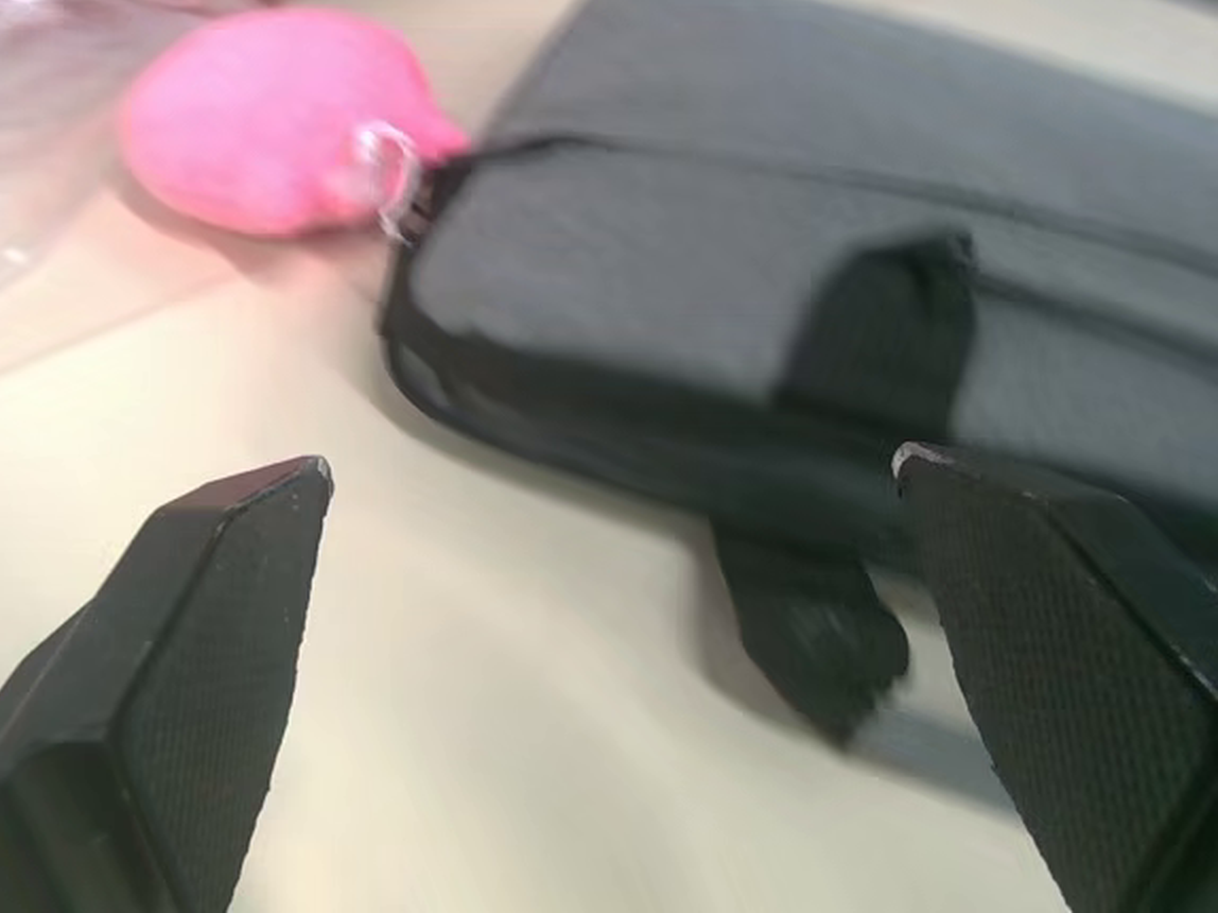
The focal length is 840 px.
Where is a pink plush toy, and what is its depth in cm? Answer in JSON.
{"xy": [287, 122], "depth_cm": 25.7}
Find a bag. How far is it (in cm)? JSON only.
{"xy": [762, 238], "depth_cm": 23.1}
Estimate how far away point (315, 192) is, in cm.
25.2
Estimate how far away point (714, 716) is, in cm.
17.6
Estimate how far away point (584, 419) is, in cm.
19.6
